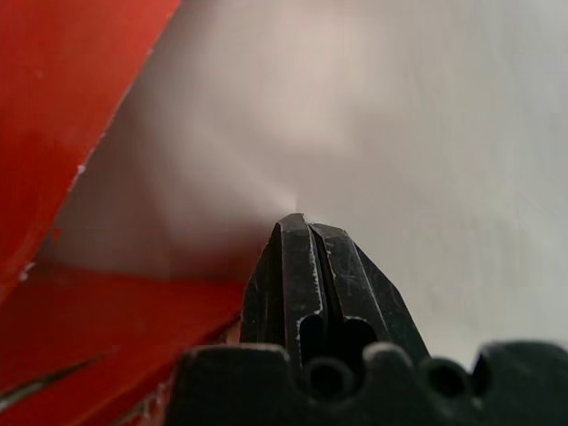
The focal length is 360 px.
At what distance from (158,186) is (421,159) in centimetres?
8.0

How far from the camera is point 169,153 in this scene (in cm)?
10.8

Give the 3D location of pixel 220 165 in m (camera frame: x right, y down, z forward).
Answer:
(-0.019, -0.014, 0.108)

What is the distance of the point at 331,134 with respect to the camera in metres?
0.11

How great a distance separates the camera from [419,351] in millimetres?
58

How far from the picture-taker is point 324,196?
109 mm

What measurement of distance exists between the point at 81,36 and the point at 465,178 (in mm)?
112

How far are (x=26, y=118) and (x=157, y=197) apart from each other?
0.125 feet

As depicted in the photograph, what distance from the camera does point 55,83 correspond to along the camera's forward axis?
0.284ft

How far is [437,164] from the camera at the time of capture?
0.11m

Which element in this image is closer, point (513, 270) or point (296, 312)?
point (296, 312)

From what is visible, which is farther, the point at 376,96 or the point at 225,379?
the point at 376,96

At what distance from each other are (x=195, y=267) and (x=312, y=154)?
5.0 cm

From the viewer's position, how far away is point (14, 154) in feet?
0.28

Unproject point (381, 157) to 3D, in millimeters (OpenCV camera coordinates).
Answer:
(29, -17, 108)

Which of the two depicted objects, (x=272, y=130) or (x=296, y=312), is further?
(x=272, y=130)

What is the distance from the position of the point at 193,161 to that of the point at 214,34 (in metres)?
0.04

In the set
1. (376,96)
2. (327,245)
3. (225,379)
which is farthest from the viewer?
(376,96)

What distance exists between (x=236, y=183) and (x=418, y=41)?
2.68 inches

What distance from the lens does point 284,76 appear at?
107 millimetres

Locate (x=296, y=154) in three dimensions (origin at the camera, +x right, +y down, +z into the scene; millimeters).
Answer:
(4, -17, 108)

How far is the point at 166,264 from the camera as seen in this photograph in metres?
0.11

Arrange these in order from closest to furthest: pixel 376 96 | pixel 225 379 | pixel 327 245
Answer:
pixel 225 379 < pixel 327 245 < pixel 376 96
